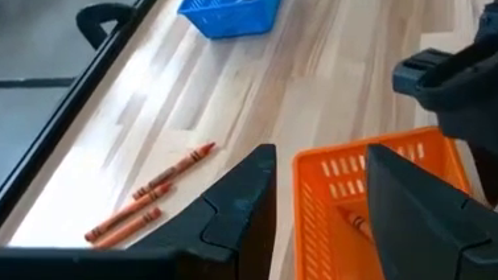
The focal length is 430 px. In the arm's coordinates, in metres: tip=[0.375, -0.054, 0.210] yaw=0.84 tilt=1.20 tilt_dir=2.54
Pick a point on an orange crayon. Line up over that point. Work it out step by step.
Orange crayon: at (130, 229)
Where the gripper would land: below the picture
Error right in the picture ≈ -0.224 m
Error up in the picture ≈ 0.132 m
Picture right, in the arm's axes = (cos(yaw), sin(yaw)) = (cos(0.84), sin(0.84)) = (0.667, 0.745)
Picture up, in the arm's axes = (-sin(yaw), cos(yaw)) = (-0.745, 0.667)
Move = error right × picture right + error up × picture up = -0.224 × (0.667, 0.745) + 0.132 × (-0.745, 0.667) = (-0.248, -0.079) m
New position = tip + move = (0.375, -0.054) + (-0.248, -0.079) = (0.127, -0.133) m
Length of the move = √((-0.248)² + (-0.079)²) = 0.260 m
Lined up to begin with (within 0.02 m)? 0.260 ≥ 0.02, so no
